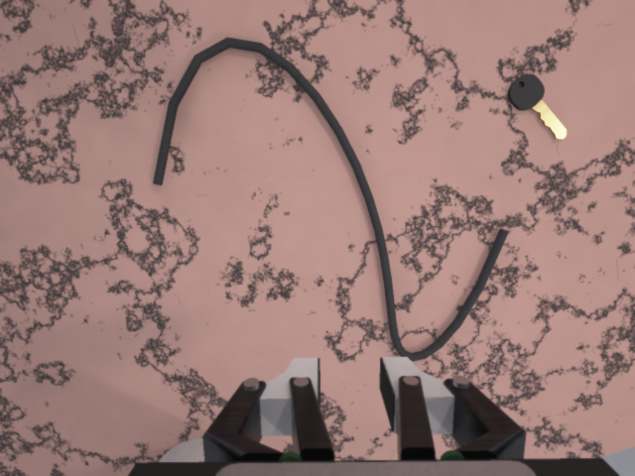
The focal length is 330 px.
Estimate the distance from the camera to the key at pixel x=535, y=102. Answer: Close to 20.7 centimetres.
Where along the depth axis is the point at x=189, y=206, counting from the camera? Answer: Looks like 22.4 centimetres.
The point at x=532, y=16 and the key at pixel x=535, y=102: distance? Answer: Around 5.2 centimetres.
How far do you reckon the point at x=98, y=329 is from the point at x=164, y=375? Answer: Somewhere around 5.8 centimetres.
